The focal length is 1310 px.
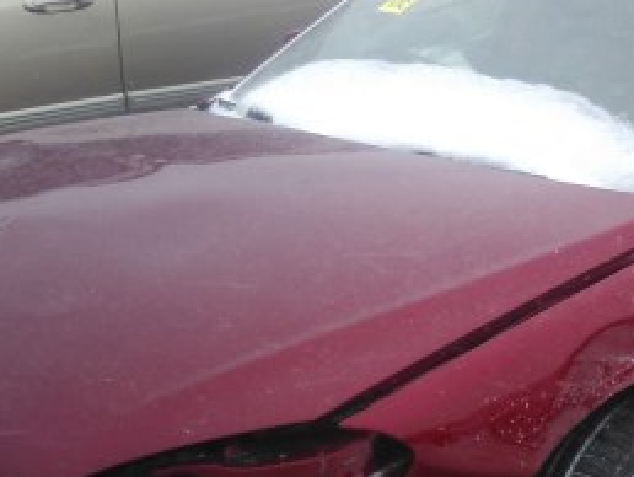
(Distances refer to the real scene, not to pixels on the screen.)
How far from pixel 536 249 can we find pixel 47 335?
90cm

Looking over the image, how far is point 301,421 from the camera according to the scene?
6.94 ft

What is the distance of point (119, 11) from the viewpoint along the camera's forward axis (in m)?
4.81

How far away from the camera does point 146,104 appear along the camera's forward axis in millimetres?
4947

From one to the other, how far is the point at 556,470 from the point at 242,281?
2.22ft

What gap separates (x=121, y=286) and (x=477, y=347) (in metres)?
0.66

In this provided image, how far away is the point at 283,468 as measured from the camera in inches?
83.4

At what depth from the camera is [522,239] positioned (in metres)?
2.48

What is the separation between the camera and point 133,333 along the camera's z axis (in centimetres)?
230

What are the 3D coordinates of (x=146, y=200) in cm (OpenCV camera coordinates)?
(-35, -8, 278)

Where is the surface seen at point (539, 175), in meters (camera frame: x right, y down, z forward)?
(0.48, -0.14, 2.80)

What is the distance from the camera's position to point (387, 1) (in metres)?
3.81

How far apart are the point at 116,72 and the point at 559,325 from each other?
2830mm

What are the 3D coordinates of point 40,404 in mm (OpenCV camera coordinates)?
(-460, 280, 2251)

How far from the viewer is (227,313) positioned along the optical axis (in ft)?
7.56

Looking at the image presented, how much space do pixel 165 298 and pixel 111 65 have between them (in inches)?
102

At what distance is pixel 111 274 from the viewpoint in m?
2.47
